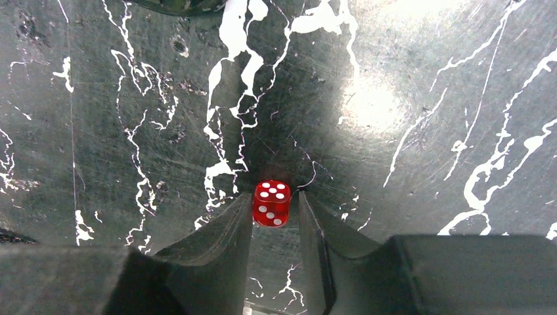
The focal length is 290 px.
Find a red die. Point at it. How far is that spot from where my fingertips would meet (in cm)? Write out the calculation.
Where the fingertips would meet: at (263, 194), depth ≈ 14.9 cm
Red die: at (271, 198), depth ≈ 14.1 cm
Ahead = object depth - fingertip depth = 14.1 - 14.9 = -0.8 cm
Right of the fingertips ≈ 0.4 cm
Down from the fingertips ≈ 0.1 cm
Distance = √(ahead² + right² + down²) = √((-0.8)² + 0.4² + 0.1²) = 0.9 cm
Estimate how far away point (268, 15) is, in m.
0.109
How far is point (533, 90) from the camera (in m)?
0.117
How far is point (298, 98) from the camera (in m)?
0.126
